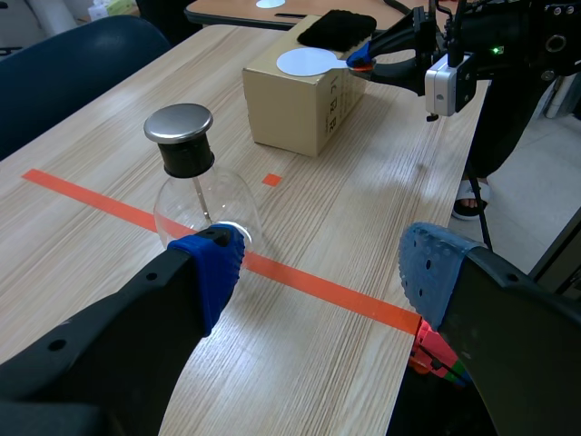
The 3D distance between pixel x=322, y=80 and pixel x=311, y=189 comes to twelve centimetres.
Of the two, the flask at pixel x=195, y=200 and pixel x=555, y=210, the farther is pixel x=555, y=210.
Of pixel x=379, y=324 and pixel x=311, y=189, nearest the camera position is pixel x=379, y=324.
The range from the camera to pixel x=215, y=136 is fifty centimetres.
